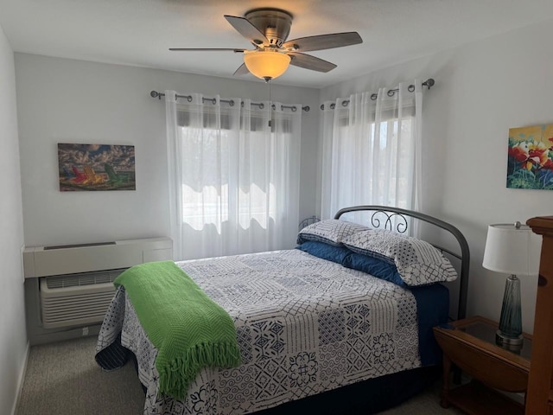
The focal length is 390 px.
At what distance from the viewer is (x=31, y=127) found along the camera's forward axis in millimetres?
3336

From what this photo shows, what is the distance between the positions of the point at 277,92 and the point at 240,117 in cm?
60

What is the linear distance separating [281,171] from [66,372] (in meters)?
2.74

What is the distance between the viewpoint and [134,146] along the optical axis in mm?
3719

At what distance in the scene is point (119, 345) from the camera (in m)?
2.99

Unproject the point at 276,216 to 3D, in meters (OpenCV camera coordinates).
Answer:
(0.00, 0.10, 4.43)

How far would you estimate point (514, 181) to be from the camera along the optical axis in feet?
8.53

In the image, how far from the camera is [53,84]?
133 inches

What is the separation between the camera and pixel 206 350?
6.08ft

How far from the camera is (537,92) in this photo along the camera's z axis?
2473 millimetres

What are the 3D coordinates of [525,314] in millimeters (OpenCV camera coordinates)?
(1661, 711, 2576)

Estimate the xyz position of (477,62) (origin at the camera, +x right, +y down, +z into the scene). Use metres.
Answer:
(1.48, -1.07, 2.86)

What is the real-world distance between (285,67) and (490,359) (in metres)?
2.07

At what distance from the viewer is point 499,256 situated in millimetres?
2213

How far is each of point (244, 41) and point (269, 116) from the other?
1333mm

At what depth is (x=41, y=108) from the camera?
3357mm

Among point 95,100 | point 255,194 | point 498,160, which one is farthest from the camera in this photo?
point 255,194

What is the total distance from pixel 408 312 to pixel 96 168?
9.61 ft

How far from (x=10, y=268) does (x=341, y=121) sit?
3.18 meters

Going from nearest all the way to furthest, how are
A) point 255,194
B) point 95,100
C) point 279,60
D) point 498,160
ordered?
point 279,60
point 498,160
point 95,100
point 255,194

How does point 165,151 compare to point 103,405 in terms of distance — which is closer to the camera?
point 103,405

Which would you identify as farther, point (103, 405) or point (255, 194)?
point (255, 194)

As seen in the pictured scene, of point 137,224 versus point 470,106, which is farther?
point 137,224
